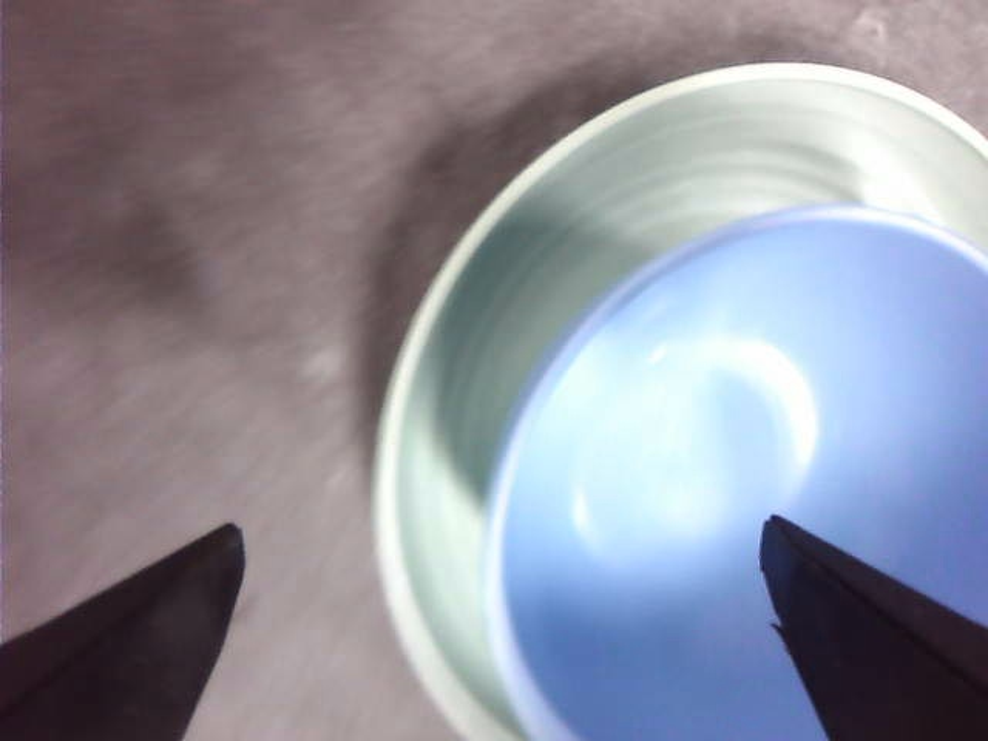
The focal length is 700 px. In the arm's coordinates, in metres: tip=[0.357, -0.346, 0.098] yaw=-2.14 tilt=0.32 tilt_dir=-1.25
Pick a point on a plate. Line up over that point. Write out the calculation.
Plate: pixel (510, 307)
Where the gripper would land: (490, 506)
Error right in the picture ~ 0.014 m
Error up in the picture ~ 0.040 m
Picture right, in the arm's axes = (cos(yaw), sin(yaw)) = (cos(-2.14), sin(-2.14)) = (-0.539, -0.842)
Picture up, in the arm's axes = (-sin(yaw), cos(yaw)) = (0.842, -0.539)
Move = error right * picture right + error up * picture up = 0.014 * (-0.539, -0.842) + 0.040 * (0.842, -0.539) = (0.026, -0.033) m
Target = tip + move = (0.357, -0.346) + (0.026, -0.033) = (0.383, -0.379) m
Distance to move = sqrt(0.026**2 + (-0.033)**2) = 0.042 m
Lined up already (within 0.02 m)? 0.042 >= 0.02, so no
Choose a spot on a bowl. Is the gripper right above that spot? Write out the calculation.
Bowl: pixel (695, 510)
Where the gripper would land: (490, 506)
Error right in the picture ~ 0.066 m
Error up in the picture ~ -0.018 m
Picture right, in the arm's axes = (cos(yaw), sin(yaw)) = (cos(-2.14), sin(-2.14)) = (-0.539, -0.842)
Picture up, in the arm's axes = (-sin(yaw), cos(yaw)) = (0.842, -0.539)
Move = error right * picture right + error up * picture up = 0.066 * (-0.539, -0.842) + (-0.018) * (0.842, -0.539) = (-0.051, -0.046) m
Target = tip + move = (0.357, -0.346) + (-0.051, -0.046) = (0.306, -0.392) m
Distance to move = sqrt((-0.051)**2 + (-0.046)**2) = 0.069 m
Lined up (within 0.02 m)? 0.069 >= 0.02, so no
